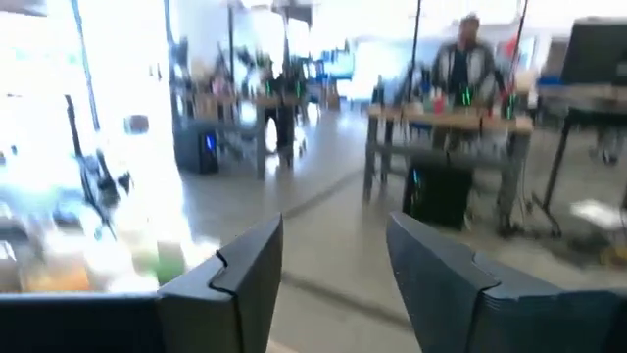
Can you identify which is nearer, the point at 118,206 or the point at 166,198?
the point at 118,206

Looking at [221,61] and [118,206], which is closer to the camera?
[118,206]

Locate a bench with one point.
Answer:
(446,124)

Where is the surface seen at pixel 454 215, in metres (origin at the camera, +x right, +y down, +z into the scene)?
(1.064, 0.310, 2.391)

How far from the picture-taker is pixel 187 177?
343.2cm

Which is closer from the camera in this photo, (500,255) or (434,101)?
(500,255)

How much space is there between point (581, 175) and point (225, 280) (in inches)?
184.42

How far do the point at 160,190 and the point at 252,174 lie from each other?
0.952 meters

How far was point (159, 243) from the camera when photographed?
0.829ft

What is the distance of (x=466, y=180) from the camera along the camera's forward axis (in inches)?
90.54

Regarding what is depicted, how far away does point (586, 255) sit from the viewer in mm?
2163

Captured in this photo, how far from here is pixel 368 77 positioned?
4639mm

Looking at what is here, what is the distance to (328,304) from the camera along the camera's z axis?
166.9 centimetres

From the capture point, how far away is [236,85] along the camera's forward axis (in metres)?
3.552

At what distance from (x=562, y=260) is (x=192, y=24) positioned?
14.162 ft

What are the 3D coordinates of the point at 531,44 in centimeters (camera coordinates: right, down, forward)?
(254.5, -149.6, 367.5)

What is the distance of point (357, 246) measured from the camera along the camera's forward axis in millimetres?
2205

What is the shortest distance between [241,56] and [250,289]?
373.5 cm

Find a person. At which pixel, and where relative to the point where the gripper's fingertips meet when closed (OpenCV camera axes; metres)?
[460, 64], offset (1.255, -0.950, 2.597)
